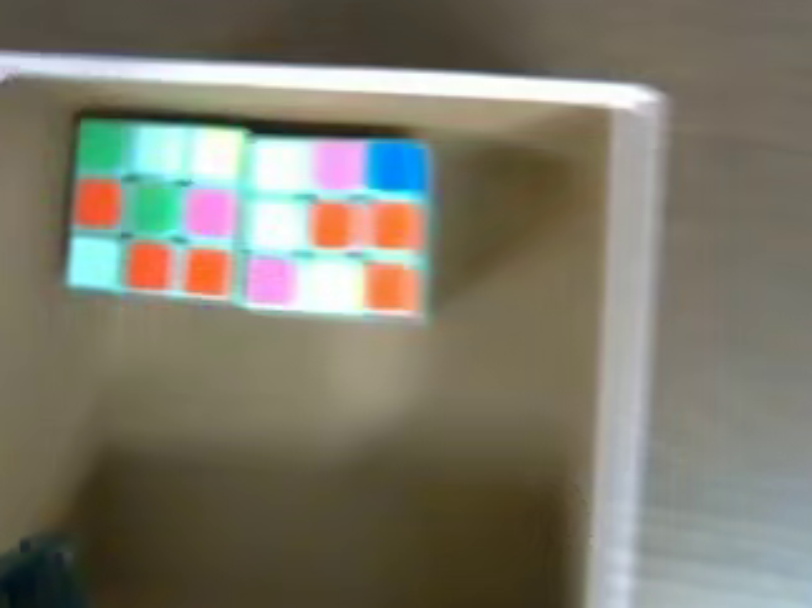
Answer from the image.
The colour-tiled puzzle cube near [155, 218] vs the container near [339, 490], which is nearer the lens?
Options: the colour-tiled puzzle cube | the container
the colour-tiled puzzle cube

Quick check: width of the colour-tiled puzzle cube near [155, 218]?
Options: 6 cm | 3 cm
6 cm

